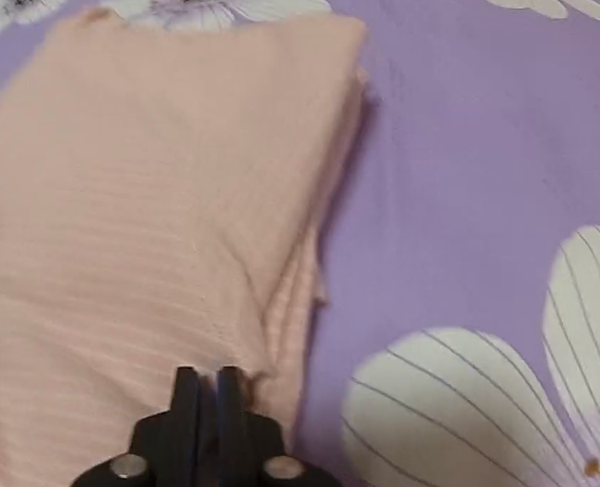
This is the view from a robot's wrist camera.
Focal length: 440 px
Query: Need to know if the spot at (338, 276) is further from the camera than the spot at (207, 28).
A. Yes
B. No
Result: B
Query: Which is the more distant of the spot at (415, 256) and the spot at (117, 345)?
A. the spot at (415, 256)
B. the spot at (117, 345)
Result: A
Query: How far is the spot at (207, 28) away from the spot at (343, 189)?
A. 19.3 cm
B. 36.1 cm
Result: A
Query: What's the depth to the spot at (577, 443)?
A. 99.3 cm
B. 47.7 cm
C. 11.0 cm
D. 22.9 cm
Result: C
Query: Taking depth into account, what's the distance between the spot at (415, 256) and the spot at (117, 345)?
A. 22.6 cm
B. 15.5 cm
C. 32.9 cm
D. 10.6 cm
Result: D
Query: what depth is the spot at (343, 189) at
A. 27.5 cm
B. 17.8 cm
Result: B
